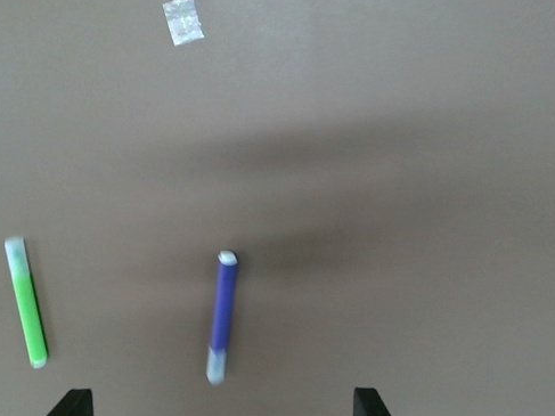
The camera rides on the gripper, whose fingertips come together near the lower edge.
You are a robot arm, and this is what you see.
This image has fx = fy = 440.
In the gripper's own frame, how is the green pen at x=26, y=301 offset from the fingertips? 7.9 in left, then 1.0 in down, then 9.6 in forward
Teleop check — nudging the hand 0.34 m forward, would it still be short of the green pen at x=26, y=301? No
